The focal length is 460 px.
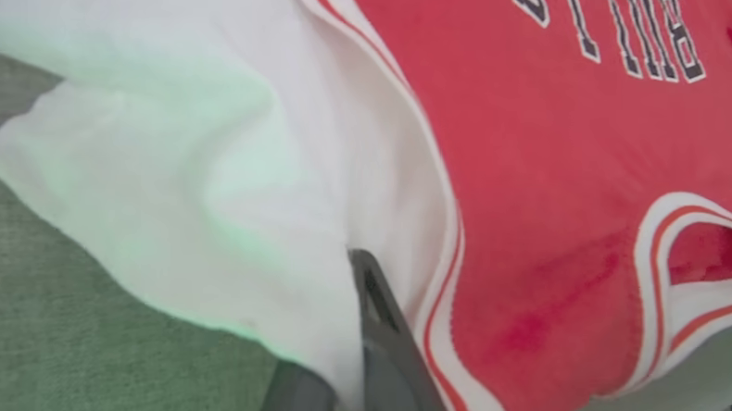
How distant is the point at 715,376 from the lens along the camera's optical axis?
25.6cm

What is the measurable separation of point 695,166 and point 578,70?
8.8cm

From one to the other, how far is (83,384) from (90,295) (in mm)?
22

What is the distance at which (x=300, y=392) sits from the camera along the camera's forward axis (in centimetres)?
6.5

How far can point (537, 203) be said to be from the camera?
0.17 meters

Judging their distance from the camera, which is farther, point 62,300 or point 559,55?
point 559,55

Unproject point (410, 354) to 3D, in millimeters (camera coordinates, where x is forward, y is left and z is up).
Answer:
(71, -7, -23)

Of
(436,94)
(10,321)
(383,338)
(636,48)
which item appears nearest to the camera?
(383,338)

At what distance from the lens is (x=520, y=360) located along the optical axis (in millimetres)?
153

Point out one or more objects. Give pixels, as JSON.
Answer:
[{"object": "cloth", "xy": [204, 179]}]

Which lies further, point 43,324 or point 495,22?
point 495,22

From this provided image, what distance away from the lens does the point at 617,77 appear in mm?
218

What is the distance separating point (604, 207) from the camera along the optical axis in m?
0.19

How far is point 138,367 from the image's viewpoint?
0.374 feet

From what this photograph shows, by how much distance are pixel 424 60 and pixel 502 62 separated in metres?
0.04

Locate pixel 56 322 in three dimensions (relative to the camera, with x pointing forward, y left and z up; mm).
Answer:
(106, 74, -28)

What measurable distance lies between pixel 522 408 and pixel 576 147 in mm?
104

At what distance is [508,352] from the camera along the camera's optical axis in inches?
6.05
